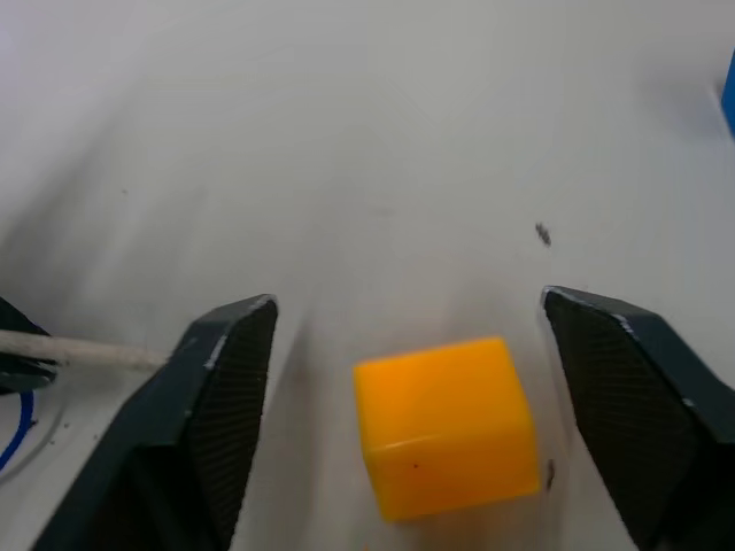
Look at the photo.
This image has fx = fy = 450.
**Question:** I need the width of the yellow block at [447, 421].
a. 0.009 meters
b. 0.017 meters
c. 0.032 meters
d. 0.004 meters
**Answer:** c

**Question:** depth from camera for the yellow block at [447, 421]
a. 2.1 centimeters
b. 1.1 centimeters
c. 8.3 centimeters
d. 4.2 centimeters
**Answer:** c

